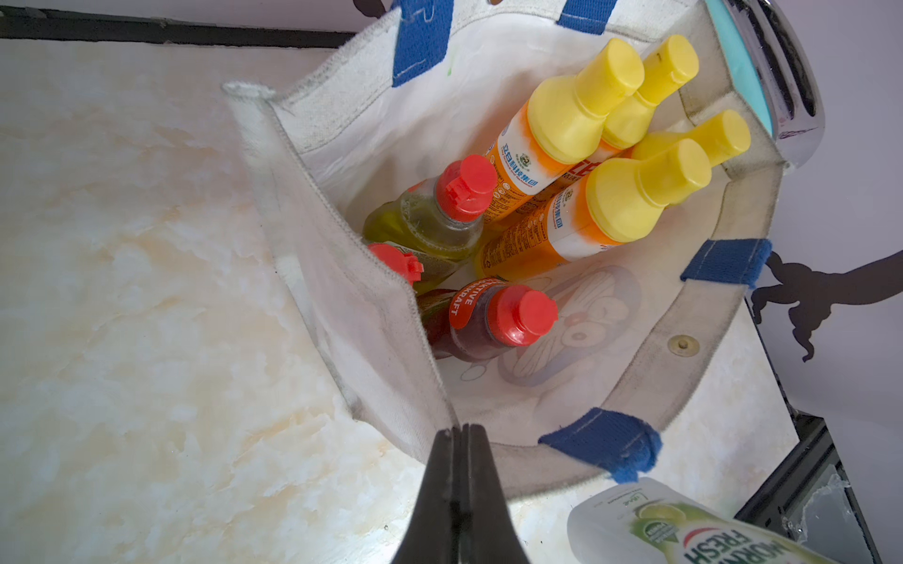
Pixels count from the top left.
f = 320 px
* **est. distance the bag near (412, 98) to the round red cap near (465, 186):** 60 mm
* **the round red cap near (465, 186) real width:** 29 mm
